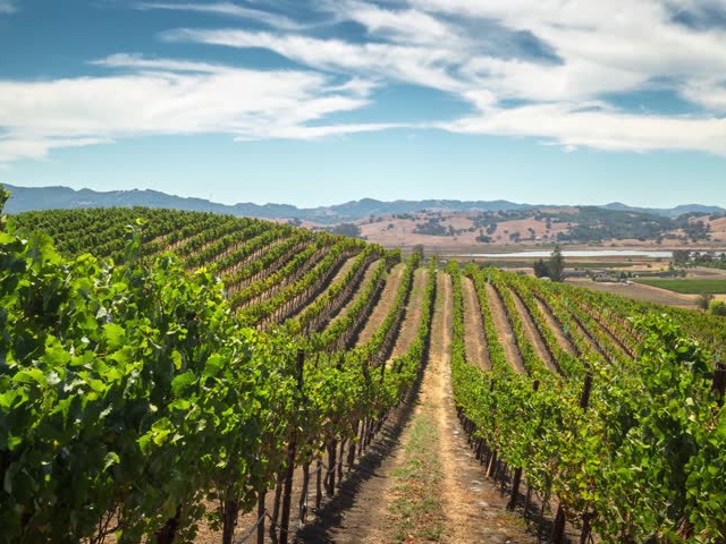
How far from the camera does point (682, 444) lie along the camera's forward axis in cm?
585

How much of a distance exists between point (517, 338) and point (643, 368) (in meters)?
52.5

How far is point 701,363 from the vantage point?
22.2ft

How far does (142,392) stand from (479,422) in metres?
23.8

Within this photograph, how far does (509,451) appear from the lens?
61.8ft

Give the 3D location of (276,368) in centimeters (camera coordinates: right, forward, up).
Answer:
(-209, 1456, -237)

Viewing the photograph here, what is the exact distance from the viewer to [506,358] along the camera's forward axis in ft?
173

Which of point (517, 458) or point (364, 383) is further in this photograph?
point (364, 383)

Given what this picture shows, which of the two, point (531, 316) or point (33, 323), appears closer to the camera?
point (33, 323)

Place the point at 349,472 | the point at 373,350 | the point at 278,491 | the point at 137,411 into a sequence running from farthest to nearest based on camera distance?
the point at 373,350 > the point at 349,472 > the point at 278,491 > the point at 137,411

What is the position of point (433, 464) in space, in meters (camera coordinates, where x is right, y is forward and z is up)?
(3.13, 25.63, -8.43)

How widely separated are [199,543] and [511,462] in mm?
9591

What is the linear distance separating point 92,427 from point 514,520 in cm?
1705

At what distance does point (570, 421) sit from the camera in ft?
48.0

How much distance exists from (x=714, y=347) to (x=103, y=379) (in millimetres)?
61302

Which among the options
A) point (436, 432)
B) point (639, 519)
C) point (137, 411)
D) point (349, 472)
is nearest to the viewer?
point (137, 411)

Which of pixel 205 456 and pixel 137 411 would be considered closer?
pixel 137 411

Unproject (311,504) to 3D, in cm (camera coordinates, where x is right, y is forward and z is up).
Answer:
(-160, 1877, -737)

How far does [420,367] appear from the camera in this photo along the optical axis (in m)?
50.5

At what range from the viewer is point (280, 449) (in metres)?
11.8

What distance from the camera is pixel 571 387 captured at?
18744mm

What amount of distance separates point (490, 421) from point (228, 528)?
15.8m

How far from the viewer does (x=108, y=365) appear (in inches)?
197
